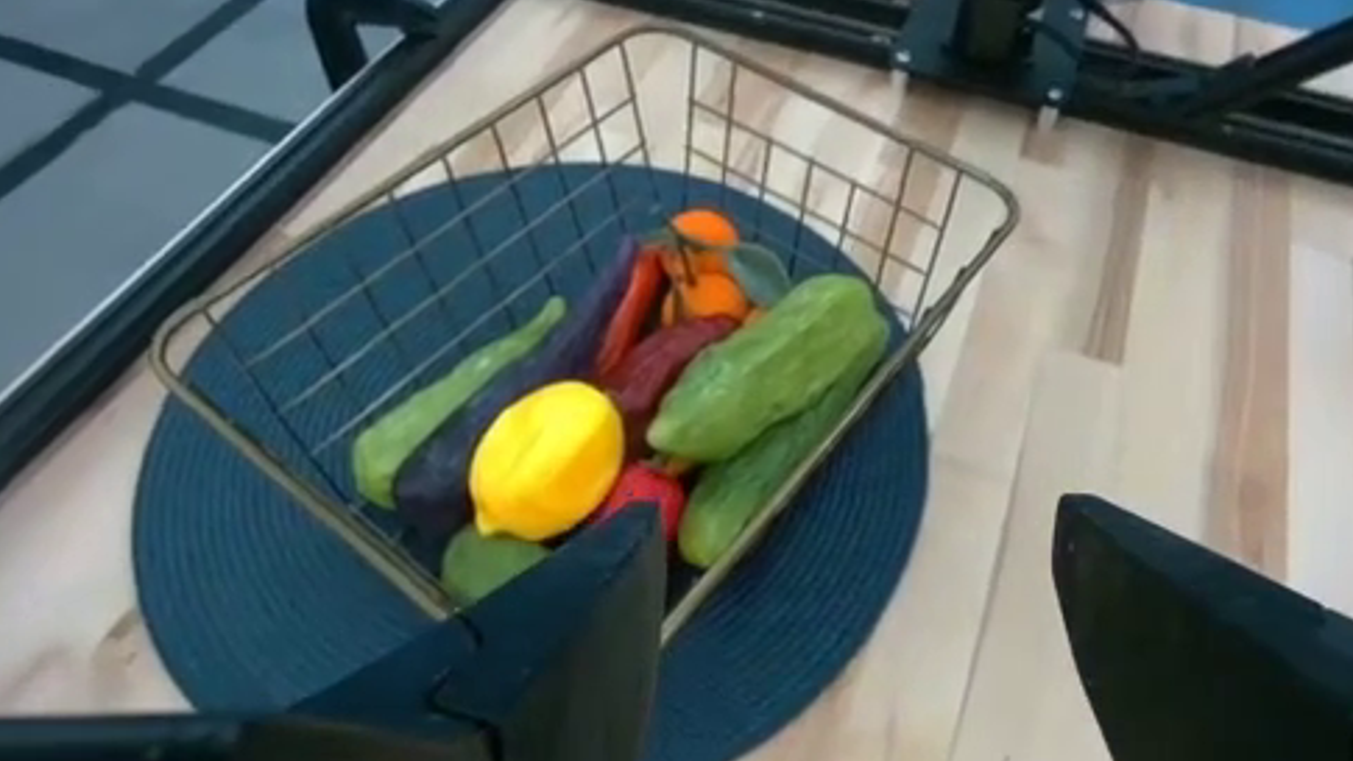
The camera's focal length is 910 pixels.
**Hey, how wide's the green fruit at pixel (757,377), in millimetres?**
Around 43 mm, I'd say.

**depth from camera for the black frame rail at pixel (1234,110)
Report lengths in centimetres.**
It's 61.7 cm away.

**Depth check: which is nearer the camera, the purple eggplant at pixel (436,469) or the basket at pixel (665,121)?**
Going with the purple eggplant.

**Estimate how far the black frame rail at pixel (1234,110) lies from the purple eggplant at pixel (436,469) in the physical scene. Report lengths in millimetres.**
That's roughly 563 mm.

